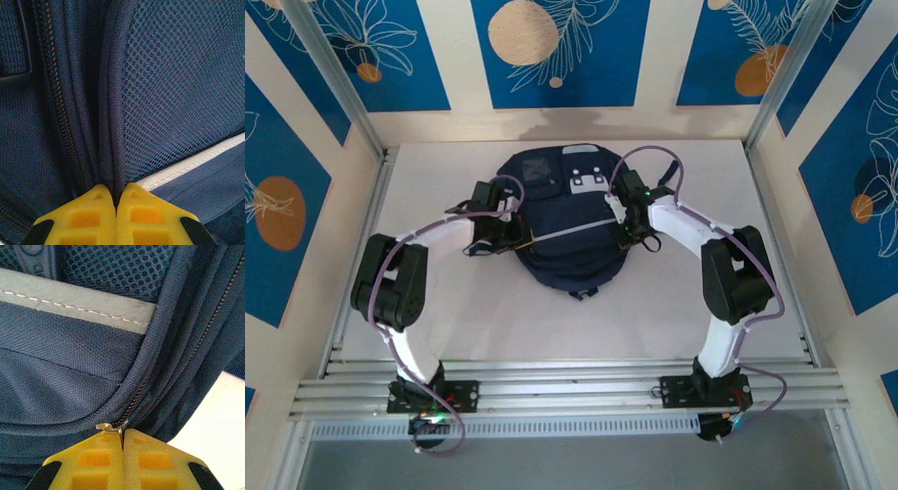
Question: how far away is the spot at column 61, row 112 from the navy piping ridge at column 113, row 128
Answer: ~0.024 m

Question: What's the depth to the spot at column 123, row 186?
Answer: ~0.088 m

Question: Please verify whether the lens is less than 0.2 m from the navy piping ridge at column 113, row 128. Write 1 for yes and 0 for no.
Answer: 1

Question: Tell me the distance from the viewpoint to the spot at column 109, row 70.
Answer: ~0.073 m

